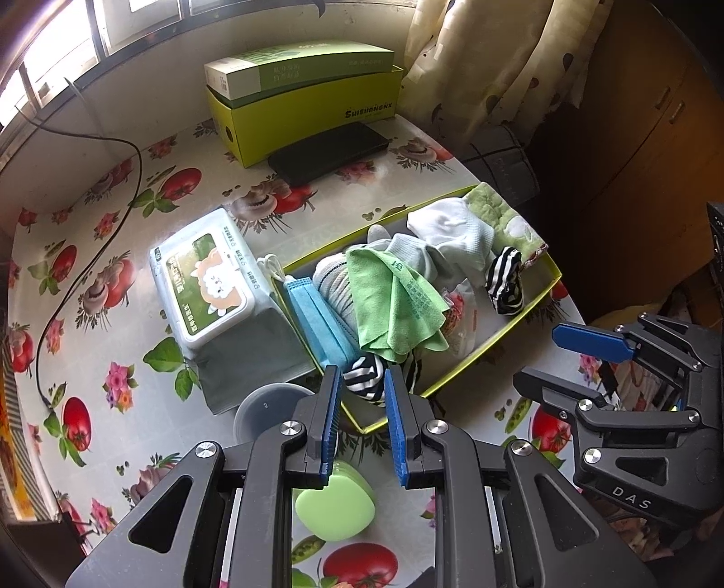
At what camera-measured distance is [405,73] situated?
0.380 m

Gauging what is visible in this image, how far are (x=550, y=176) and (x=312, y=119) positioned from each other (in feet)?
2.680

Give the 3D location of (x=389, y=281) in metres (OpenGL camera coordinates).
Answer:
(0.023, 0.017, -0.212)

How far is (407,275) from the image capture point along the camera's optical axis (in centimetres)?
20.1

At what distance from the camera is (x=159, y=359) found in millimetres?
223

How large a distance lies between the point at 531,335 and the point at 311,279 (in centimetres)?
24.3

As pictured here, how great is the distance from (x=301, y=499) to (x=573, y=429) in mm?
162

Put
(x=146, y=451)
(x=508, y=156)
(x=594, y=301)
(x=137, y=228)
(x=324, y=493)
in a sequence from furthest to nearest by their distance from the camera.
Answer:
(x=594, y=301) > (x=508, y=156) > (x=137, y=228) > (x=146, y=451) > (x=324, y=493)

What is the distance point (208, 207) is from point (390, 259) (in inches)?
9.70

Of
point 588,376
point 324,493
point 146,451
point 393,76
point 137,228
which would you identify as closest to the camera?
point 324,493

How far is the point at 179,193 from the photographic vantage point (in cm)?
30.3

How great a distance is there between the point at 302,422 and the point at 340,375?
0.034 metres

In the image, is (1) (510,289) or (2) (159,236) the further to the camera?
(2) (159,236)

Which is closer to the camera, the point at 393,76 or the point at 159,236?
the point at 159,236

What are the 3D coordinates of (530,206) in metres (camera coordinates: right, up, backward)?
(0.554, 0.315, -0.744)

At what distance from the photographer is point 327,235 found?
0.292 metres

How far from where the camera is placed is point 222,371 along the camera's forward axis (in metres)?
0.189

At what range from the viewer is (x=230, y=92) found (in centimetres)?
21.8

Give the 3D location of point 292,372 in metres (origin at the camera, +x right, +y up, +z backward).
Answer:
(-0.053, -0.053, -0.208)

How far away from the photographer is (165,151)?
1.111 feet

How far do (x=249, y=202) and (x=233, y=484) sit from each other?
31.1 cm

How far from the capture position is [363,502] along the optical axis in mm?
148

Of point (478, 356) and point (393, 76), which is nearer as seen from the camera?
point (478, 356)
